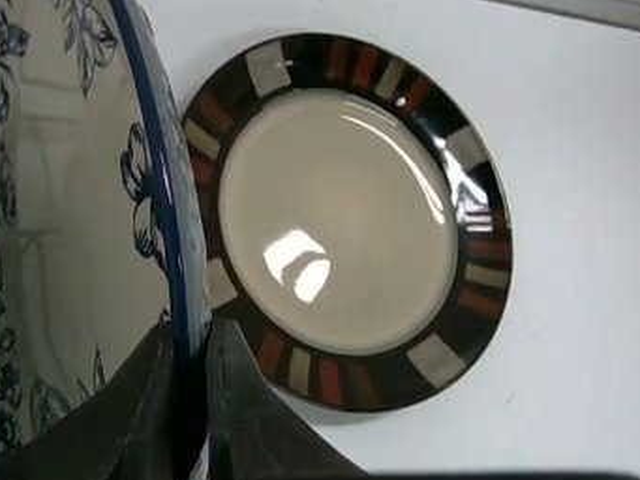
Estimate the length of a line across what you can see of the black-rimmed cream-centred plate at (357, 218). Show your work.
Physical size ≈ 22.2 cm
Opposite edges: (325, 33), (383, 410)
Size in pixels = sqrt((383 - 325)^2 + (410 - 33)^2) = 381 px
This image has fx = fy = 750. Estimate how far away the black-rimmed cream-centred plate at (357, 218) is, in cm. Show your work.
Distance = focal length * physical size / size in pixels = 750 * 22.2 / 381 = 43.7 cm
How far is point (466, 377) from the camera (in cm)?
44.8
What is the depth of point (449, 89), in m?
0.502
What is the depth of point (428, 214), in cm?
45.8
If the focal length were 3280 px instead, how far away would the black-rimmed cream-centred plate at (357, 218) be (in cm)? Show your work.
Distance = focal length * physical size / size in pixels = 3280 * 22.2 / 381 = 191.1 cm
